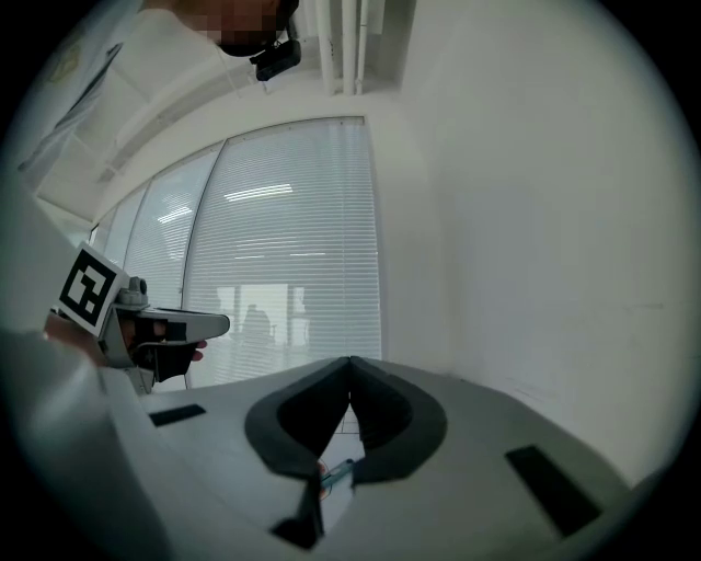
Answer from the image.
Query: Report the depth value at point (490,338).
Result: 39.7 centimeters.
Query: Report the depth value at point (392,209).
Result: 71.9 centimeters.
Query: Report the depth value at point (313,277).
Result: 70.7 centimeters.
Query: Report the depth value at point (423,232).
Result: 69.4 centimeters.
Query: Report the depth value at point (227,162).
Result: 83.4 centimeters.
